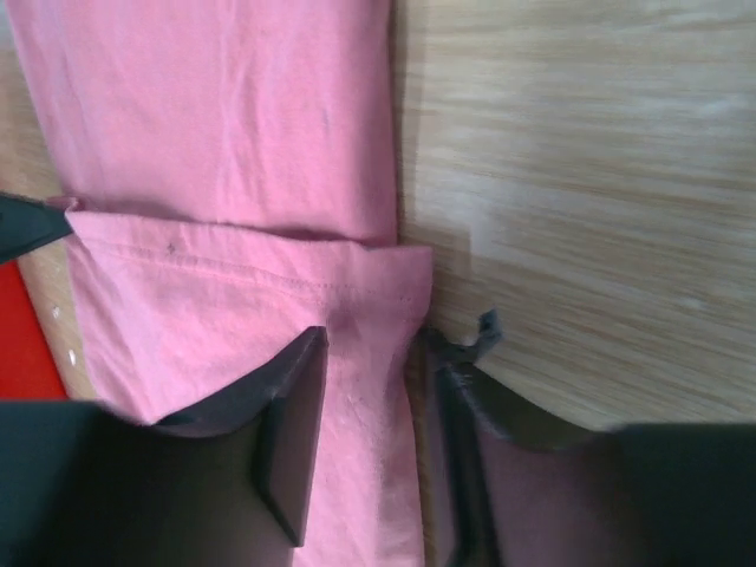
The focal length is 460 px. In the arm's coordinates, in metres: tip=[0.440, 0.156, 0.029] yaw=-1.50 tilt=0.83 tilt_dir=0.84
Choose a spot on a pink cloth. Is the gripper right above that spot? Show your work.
Pink cloth: pixel (216, 130)
Going straight down, the gripper lands at: (371, 338)
Offset right in the picture ≈ -0.081 m
Offset up in the picture ≈ 0.064 m
Picture right, in the arm's axes = (cos(yaw), sin(yaw)) = (cos(-1.50), sin(-1.50)) = (0.071, -0.997)
Picture up, in the arm's axes = (-sin(yaw), cos(yaw)) = (0.997, 0.071)
Move = offset right × picture right + offset up × picture up = -0.081 × (0.071, -0.997) + 0.064 × (0.997, 0.071) = (0.058, 0.085) m
New position = tip + move = (0.440, 0.156) + (0.058, 0.085) = (0.498, 0.241) m
Distance to move = √(0.058² + 0.085²) = 0.103 m
Lined up (within 0.02 m)? 0.103 ≥ 0.02, so no
